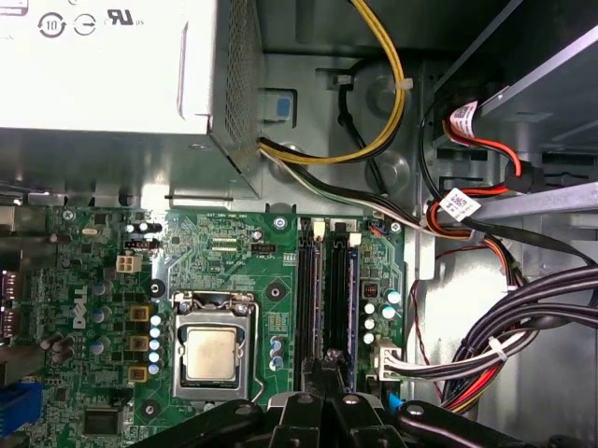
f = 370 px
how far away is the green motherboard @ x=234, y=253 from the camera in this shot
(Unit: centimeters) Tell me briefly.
In camera coordinates, the green motherboard @ x=234, y=253 has a depth of 23.2 centimeters.
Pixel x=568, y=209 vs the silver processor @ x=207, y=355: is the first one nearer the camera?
Yep
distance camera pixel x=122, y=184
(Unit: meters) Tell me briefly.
From where the picture was taken, pixel x=122, y=184 is about 0.192 meters away.
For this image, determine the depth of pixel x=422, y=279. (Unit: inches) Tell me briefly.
Pixel x=422, y=279 is at a depth of 9.4 inches.
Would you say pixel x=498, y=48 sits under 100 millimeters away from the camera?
Nope
